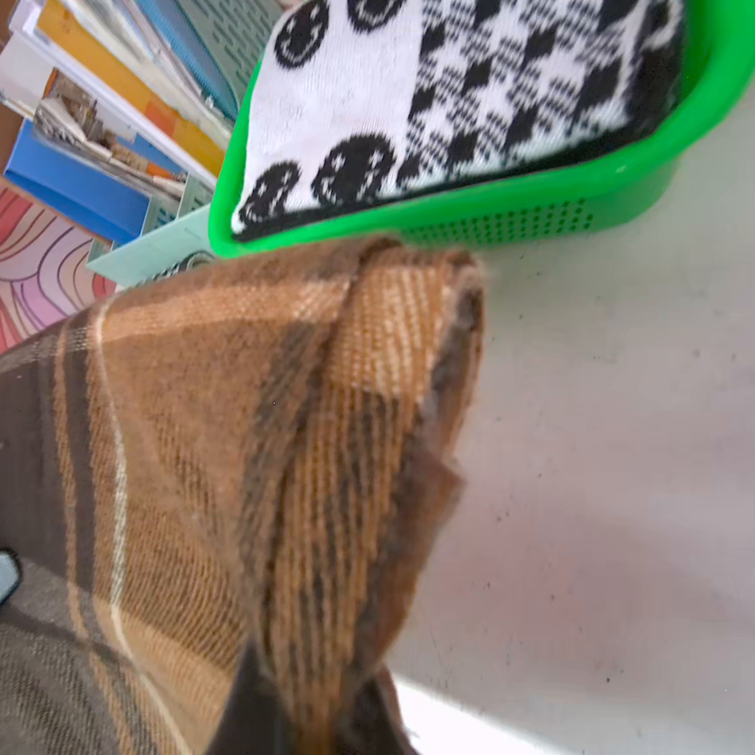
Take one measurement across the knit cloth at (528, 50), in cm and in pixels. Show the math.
True size ~ 30.7 cm
Edges: (248, 117), (683, 14)
Apparent size = sqrt((683 - 248)**2 + (117 - 14)**2) = 447 px
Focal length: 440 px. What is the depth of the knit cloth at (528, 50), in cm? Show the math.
Depth = focal length * true size / apparent size = 440 * 30.7 / 447 = 30.2 cm
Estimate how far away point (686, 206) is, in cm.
25.7
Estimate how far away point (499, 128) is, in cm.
23.3
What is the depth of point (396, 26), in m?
0.312
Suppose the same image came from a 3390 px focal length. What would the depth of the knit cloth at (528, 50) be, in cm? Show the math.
Depth = focal length * true size / apparent size = 3390 * 30.7 / 447 = 232.8 cm
